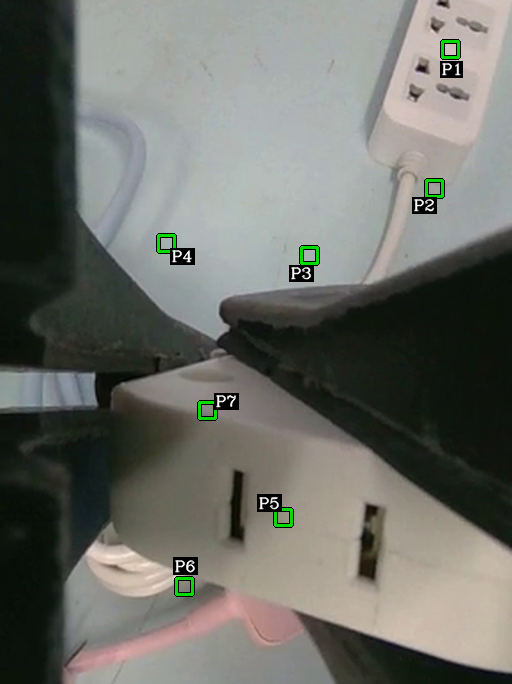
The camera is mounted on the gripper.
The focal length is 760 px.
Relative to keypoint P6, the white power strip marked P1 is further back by 3.9 inches.
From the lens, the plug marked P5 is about 2.6 inches away.
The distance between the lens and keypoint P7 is 3.0 inches.
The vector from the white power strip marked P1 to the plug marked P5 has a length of 15.0 inches.
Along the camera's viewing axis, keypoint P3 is 14.5 inches out.
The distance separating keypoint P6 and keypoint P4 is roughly 6.2 inches.
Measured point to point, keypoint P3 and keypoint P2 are 3.2 inches apart.
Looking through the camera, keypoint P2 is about 15.5 inches away.
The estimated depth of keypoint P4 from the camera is 14.3 inches.
